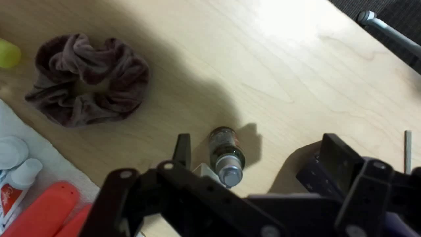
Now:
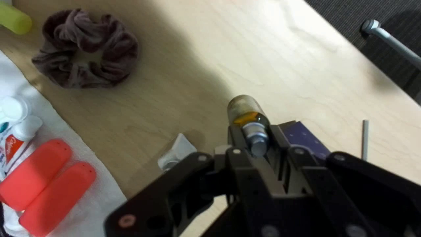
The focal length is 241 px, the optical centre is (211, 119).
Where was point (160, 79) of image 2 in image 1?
[176, 105]
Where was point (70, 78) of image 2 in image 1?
[73, 116]
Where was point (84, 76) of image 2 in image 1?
[89, 111]
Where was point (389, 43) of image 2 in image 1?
[387, 33]
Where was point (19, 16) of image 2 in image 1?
[5, 47]
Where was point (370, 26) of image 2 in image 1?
[366, 17]
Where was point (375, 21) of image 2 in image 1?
[370, 12]
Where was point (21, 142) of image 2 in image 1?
[20, 191]
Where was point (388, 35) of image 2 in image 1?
[386, 25]
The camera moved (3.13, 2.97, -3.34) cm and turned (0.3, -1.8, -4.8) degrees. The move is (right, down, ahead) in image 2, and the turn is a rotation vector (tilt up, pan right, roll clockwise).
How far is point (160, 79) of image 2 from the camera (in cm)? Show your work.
Same point in image 1: (176, 105)
Lens distortion: small
Without the rotation = (176, 105) rotated by (-0.3, 1.8, 4.8) degrees = (185, 104)
Parallax in x = 185 - 160 = 25 px
Pixels from centre = 185 - 211 = -26 px
Depth = (focal length * move right - pixels from centre * move ahead) / parallax = (241 * 3.13 - (-26) * (-3.34)) / 25 = (754.33 - 86.84) / 25 = 667.49 / 25 = 26.7 cm
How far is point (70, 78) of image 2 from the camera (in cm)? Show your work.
Same point in image 1: (73, 116)
Lens distortion: small
Without the rotation = (73, 116) rotated by (-0.3, 1.8, 4.8) degrees = (84, 106)
Parallax in y = 106 - 78 = 28 px
Pixels from centre = 106 - 119 = -13 px
Depth = (focal length * move down - pixels from centre * move ahead) / parallax = (241 * 2.97 - (-13) * (-3.34)) / 28 = (715.77 - 43.42) / 28 = 672.35 / 28 = 24.0 cm
